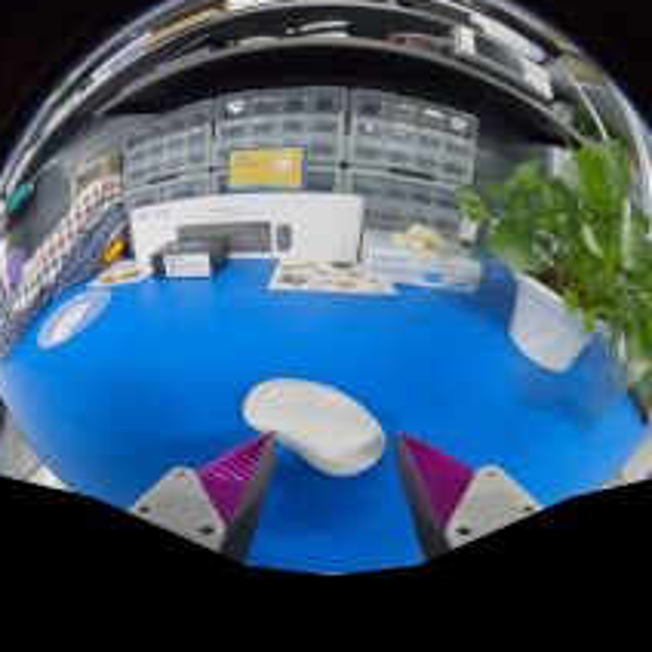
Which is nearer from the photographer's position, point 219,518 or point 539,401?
point 219,518

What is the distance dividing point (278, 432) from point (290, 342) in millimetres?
138

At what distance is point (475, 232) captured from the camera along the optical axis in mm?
680

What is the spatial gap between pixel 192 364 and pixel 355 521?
22.7 centimetres

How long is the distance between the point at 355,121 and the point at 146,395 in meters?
0.571

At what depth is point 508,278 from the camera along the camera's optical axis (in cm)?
57.6

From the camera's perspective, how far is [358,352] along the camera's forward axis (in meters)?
0.304

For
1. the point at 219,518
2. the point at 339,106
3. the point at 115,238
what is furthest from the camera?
the point at 115,238

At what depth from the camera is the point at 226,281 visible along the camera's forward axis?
445 millimetres

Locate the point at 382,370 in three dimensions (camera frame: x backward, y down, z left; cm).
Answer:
(-28.1, 4.7, -6.1)

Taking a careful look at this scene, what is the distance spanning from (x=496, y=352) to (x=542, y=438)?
0.483 feet

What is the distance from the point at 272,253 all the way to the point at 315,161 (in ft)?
0.697

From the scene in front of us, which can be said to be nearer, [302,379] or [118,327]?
[302,379]

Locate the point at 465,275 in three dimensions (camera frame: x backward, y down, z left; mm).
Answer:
(-442, -95, -256)

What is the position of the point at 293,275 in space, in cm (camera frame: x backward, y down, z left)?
(-46.8, -9.0, 5.7)

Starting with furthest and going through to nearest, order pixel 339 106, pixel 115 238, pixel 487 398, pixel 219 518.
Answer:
pixel 115 238 > pixel 339 106 > pixel 487 398 > pixel 219 518

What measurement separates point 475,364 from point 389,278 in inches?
8.91

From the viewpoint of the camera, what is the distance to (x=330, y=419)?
192 millimetres

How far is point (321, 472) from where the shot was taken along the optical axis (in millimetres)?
182

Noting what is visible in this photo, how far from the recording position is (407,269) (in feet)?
1.473

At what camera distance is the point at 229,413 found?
222mm

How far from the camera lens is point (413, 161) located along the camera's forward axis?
1.517ft

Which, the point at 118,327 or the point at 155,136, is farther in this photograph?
the point at 155,136
